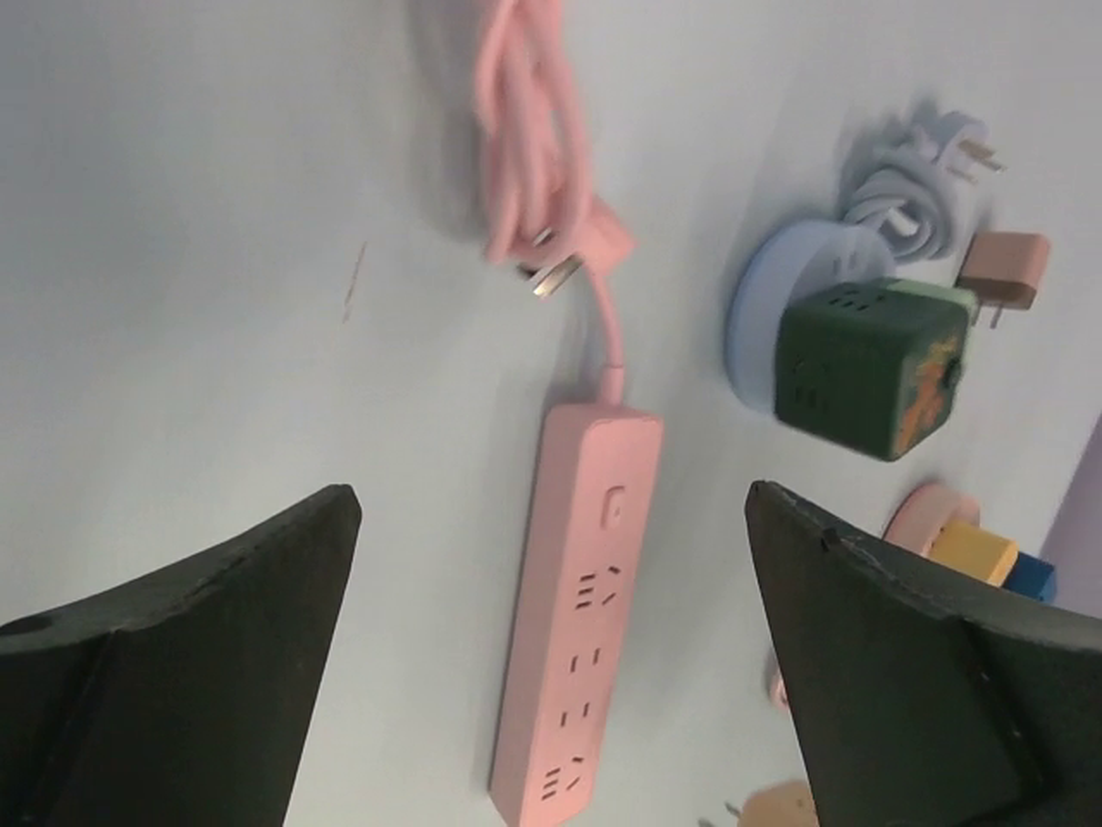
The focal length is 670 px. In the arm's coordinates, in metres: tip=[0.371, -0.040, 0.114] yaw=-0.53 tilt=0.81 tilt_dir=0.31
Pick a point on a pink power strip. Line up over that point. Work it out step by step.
Pink power strip: pixel (598, 452)
Where the gripper would land: (382, 399)
Error right in the picture ~ 0.074 m
Error up in the picture ~ -0.028 m
Picture right, in the arm's axes = (cos(yaw), sin(yaw)) = (cos(-0.53), sin(-0.53)) = (0.863, -0.506)
Picture up, in the arm's axes = (-sin(yaw), cos(yaw)) = (0.506, 0.863)
Move = error right * picture right + error up * picture up = 0.074 * (0.863, -0.506) + (-0.028) * (0.506, 0.863) = (0.050, -0.062) m
Goal = tip + move = (0.371, -0.040) + (0.050, -0.062) = (0.421, -0.102) m
Length of the move = sqrt(0.050**2 + (-0.062)**2) = 0.080 m
Lined up before moving (within 0.02 m)? 0.080 >= 0.02, so no
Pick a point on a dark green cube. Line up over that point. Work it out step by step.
Dark green cube: pixel (870, 354)
Where the gripper would land: (382, 399)
Error right in the picture ~ 0.166 m
Error up in the picture ~ 0.007 m
Picture right, in the arm's axes = (cos(yaw), sin(yaw)) = (cos(-0.53), sin(-0.53)) = (0.863, -0.506)
Picture up, in the arm's axes = (-sin(yaw), cos(yaw)) = (0.506, 0.863)
Move = error right * picture right + error up * picture up = 0.166 * (0.863, -0.506) + 0.007 * (0.506, 0.863) = (0.147, -0.078) m
Goal = tip + move = (0.371, -0.040) + (0.147, -0.078) = (0.518, -0.118) m
Length of the move = sqrt(0.147**2 + (-0.078)**2) = 0.166 m
Lined up before moving (within 0.02 m)? 0.166 >= 0.02, so no
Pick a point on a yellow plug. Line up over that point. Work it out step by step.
Yellow plug: pixel (970, 550)
Where the gripper would land: (382, 399)
Error right in the picture ~ 0.400 m
Error up in the picture ~ -0.172 m
Picture right, in the arm's axes = (cos(yaw), sin(yaw)) = (cos(-0.53), sin(-0.53)) = (0.863, -0.506)
Picture up, in the arm's axes = (-sin(yaw), cos(yaw)) = (0.506, 0.863)
Move = error right * picture right + error up * picture up = 0.400 * (0.863, -0.506) + (-0.172) * (0.506, 0.863) = (0.258, -0.351) m
Goal = tip + move = (0.371, -0.040) + (0.258, -0.351) = (0.629, -0.391) m
Length of the move = sqrt(0.258**2 + (-0.351)**2) = 0.436 m
Lined up before moving (within 0.02 m)? 0.436 >= 0.02, so no
